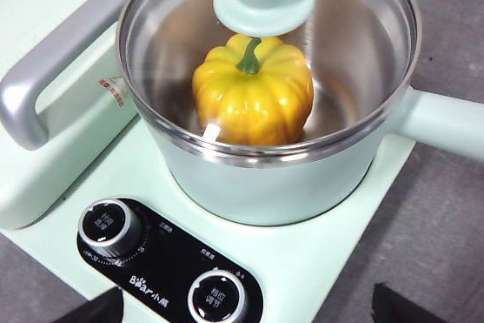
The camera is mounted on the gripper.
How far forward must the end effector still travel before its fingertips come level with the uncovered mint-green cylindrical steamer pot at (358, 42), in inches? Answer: Approximately 6.3 inches
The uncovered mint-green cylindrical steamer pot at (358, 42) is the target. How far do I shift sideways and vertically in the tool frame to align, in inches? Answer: 2.7 inches right; 3.0 inches up
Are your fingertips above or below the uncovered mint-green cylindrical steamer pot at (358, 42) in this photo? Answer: Below
